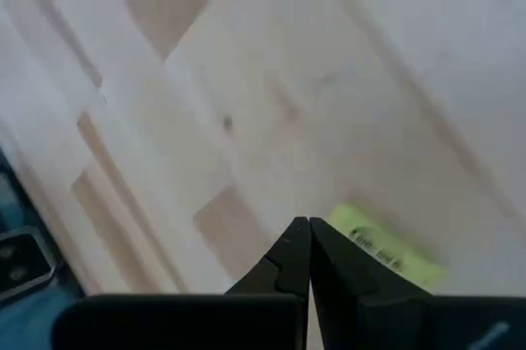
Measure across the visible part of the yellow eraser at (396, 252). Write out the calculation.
True size ≈ 5.1 cm
Opposite edges: (336, 207), (436, 282)
Apparent size = √((436 - 336)² + (282 - 207)²) = 125 px
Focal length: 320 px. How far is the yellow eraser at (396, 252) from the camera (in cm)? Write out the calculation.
Depth = focal length × true size / apparent size = 320 × 5.1 / 125 = 13.1 cm
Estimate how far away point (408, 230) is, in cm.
12.9
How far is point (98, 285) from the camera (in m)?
0.24
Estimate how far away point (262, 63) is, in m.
0.14
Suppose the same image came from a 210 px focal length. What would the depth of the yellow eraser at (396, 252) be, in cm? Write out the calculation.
Depth = focal length × true size / apparent size = 210 × 5.1 / 125 = 8.6 cm
